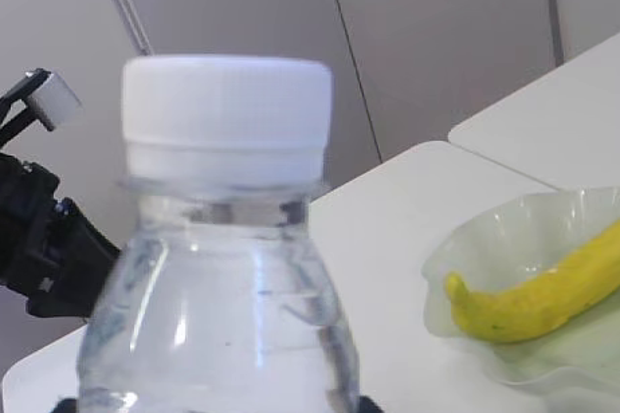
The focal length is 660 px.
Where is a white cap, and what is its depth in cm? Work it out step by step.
Pixel: (207, 118)
Edge pixels: (123, 115), (329, 126)
Apparent span = √((329 − 123)² + (126 − 115)²) = 206 px
Real span ≈ 3.0 cm
Depth = focal length × real span / apparent span = 660 × 3.0 / 206 = 9.6 cm
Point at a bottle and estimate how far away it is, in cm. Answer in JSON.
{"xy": [219, 362], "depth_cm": 9.7}
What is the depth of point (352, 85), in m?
1.795
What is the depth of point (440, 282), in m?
0.575
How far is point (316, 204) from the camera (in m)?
0.886
